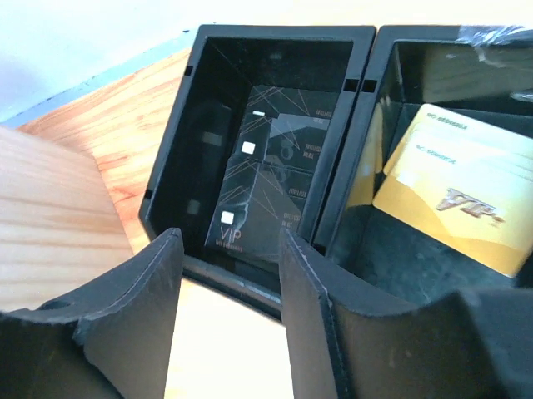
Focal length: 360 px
**Question:** left/right distance from the fingertips to the credit card seen at (479, 208)
Roughly is fine. Reply in plain English.
**Answer:** Should be 155 millimetres to the right.

**Question:** What forward distance along the approach axis separates the fingertips from the credit card seen at (479, 208)? Roughly is fine. Reply in plain English.
**Answer:** It's 49 millimetres.

